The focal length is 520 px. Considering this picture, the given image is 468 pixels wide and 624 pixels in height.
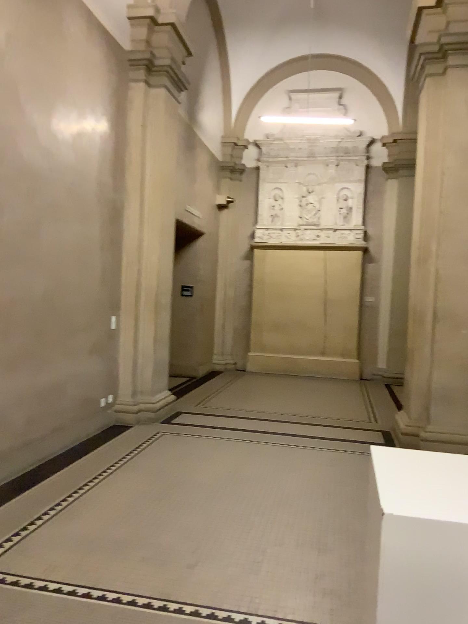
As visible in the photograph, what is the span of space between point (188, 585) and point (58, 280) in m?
2.95

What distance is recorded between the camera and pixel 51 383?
459 cm

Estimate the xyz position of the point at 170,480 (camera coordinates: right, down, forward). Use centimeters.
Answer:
(-51, 135, 412)

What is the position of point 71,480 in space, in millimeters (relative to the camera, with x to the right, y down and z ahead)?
(-1286, 1330, 4051)

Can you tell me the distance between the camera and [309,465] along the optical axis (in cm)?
459

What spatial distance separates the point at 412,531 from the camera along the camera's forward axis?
1.25 metres

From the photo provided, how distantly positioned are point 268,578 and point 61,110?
4141 millimetres

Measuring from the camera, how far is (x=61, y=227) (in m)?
4.68

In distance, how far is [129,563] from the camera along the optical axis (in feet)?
9.34

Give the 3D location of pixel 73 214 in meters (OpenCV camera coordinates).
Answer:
(-1.54, -0.91, 4.92)

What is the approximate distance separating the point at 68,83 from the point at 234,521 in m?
4.08

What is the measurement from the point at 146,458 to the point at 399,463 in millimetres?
3373

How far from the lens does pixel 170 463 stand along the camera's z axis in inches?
178

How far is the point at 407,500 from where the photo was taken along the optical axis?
135cm

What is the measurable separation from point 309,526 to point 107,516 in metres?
1.33

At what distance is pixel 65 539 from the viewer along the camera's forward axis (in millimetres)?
3107

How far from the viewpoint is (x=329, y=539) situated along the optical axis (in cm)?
321
